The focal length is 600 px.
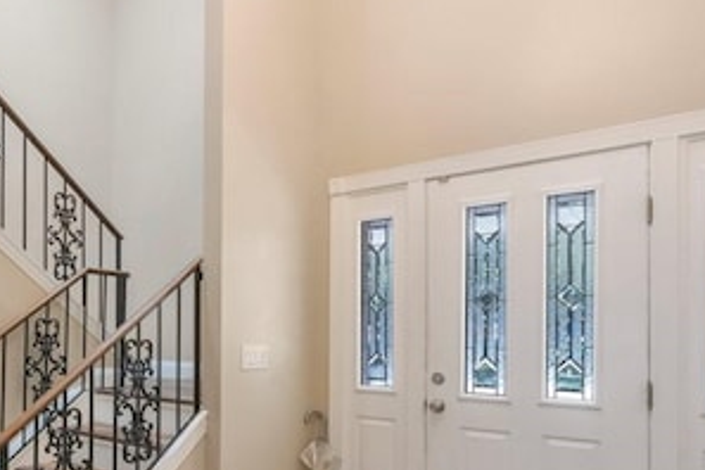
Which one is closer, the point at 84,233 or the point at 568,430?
the point at 568,430

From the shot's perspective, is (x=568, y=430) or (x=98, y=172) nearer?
(x=568, y=430)

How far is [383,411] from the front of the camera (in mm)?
3281

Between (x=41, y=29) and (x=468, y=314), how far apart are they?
3.73 meters

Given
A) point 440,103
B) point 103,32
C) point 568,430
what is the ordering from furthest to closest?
point 103,32 > point 440,103 > point 568,430

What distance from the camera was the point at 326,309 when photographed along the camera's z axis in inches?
140

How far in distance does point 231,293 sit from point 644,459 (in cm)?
195

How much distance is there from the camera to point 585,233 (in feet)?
9.79

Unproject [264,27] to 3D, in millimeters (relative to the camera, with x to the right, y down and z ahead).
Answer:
(-515, -1089, 3424)

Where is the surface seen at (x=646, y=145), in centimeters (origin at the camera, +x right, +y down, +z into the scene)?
(117, -33, 289)

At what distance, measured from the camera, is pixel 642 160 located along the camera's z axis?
2.89 meters

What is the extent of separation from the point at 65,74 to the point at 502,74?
3224mm

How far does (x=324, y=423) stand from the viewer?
341cm

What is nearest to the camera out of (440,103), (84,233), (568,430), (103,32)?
(568,430)

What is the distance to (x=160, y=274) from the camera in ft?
14.7

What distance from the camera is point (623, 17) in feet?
10.0

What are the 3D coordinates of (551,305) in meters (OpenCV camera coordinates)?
(0.88, 0.35, 3.00)

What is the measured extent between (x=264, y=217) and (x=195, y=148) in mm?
1485

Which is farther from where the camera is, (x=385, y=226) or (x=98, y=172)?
(x=98, y=172)

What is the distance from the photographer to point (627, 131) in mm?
2923

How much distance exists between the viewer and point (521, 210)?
3101mm

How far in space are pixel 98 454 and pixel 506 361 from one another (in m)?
2.14

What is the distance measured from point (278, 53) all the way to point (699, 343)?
8.00ft
